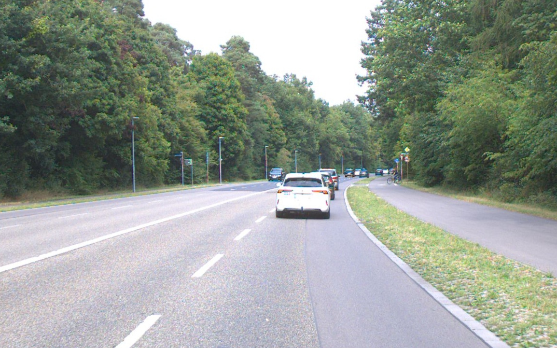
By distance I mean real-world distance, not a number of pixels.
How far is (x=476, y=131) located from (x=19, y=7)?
23.7 m

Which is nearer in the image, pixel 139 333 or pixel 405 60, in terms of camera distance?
pixel 139 333

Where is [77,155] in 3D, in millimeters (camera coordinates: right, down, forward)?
(-14394, -1258, 56212)

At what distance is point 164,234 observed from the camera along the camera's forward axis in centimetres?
1834

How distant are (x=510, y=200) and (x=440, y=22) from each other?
2217 cm

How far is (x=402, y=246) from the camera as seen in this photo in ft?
51.3

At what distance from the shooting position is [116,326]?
7540 millimetres

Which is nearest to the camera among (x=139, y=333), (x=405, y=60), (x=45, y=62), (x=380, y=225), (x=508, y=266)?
(x=139, y=333)

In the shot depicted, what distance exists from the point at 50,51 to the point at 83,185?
1596 centimetres

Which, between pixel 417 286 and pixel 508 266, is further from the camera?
pixel 508 266

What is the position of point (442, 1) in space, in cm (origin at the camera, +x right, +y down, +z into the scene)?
(1063, -1066, 5029)

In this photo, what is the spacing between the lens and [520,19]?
43.3 meters

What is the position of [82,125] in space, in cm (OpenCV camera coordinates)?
(-1218, -289, 4881)

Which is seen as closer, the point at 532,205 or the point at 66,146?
the point at 532,205

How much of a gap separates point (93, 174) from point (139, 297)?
157 ft

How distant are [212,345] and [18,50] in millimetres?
29527

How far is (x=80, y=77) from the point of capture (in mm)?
40986

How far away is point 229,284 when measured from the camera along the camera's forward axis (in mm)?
10424

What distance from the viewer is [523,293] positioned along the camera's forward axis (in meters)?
9.52

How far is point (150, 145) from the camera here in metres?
63.2

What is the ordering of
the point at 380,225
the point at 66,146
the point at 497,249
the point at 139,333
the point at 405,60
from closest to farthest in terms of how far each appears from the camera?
the point at 139,333 < the point at 497,249 < the point at 380,225 < the point at 66,146 < the point at 405,60

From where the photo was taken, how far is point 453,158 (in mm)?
45989

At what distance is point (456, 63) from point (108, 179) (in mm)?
27939
